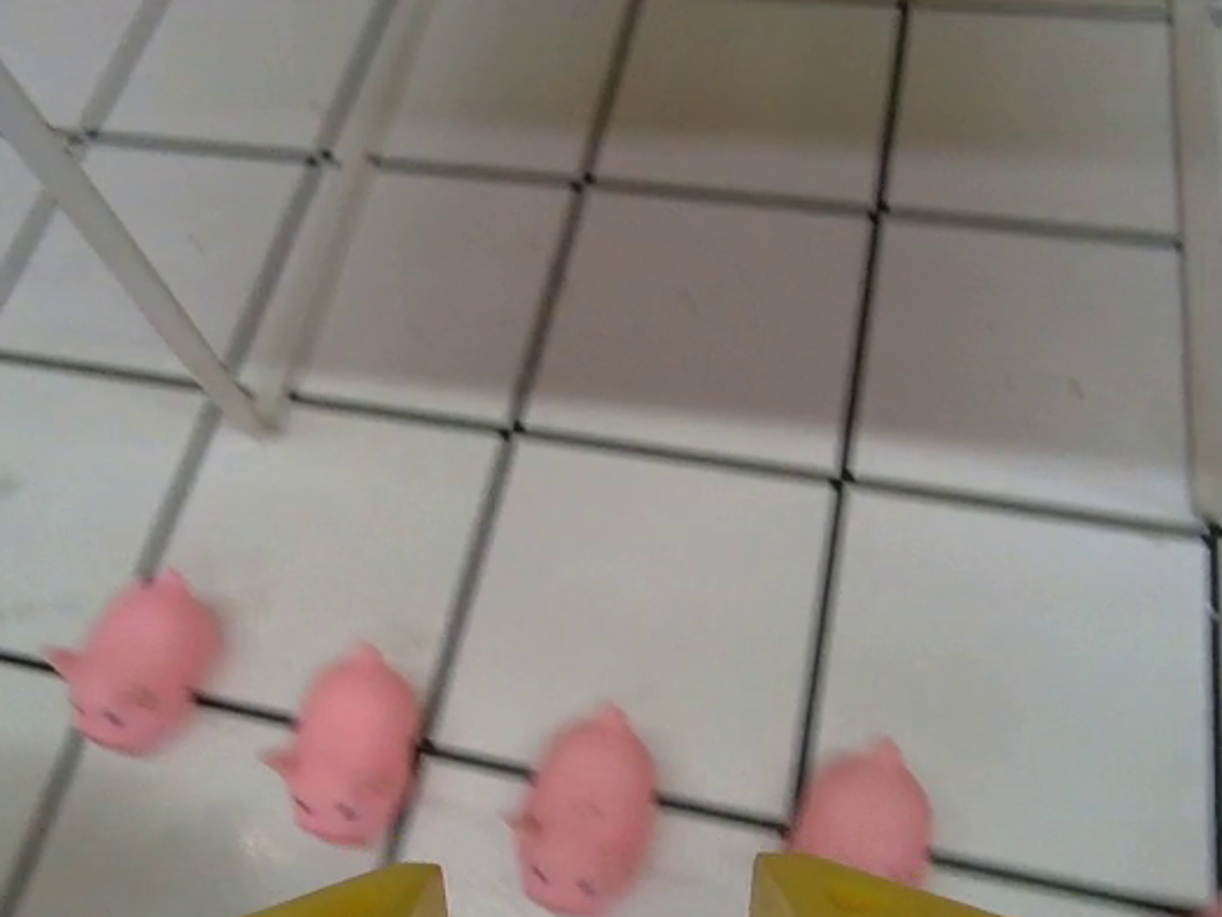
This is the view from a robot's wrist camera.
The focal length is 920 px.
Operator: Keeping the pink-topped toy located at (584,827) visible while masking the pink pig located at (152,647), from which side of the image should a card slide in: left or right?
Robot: left
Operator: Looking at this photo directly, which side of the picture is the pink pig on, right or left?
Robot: left
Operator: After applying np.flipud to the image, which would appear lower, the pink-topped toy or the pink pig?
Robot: the pink pig
